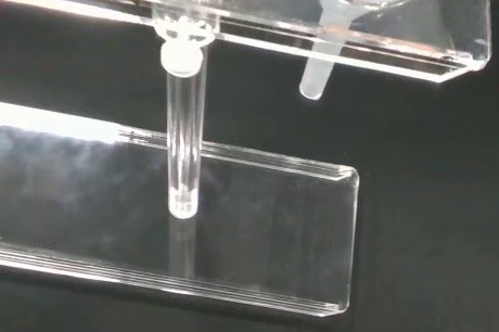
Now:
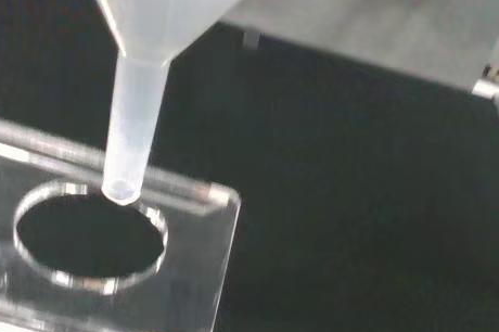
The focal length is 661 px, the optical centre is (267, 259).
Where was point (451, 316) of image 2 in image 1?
out of view
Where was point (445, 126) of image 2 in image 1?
out of view
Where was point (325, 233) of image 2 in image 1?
out of view
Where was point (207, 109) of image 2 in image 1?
out of view
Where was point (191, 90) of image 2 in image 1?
out of view
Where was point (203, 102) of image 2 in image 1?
out of view
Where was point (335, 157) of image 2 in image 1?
out of view
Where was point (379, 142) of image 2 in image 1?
out of view
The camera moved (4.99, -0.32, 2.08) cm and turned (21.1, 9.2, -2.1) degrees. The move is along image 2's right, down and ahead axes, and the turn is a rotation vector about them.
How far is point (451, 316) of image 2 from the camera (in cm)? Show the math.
Match in image 1: out of view, so can't triangulate
Depth ≈ 53.8 cm
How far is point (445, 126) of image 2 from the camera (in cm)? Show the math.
Match in image 1: out of view, so can't triangulate
Depth ≈ 77.8 cm
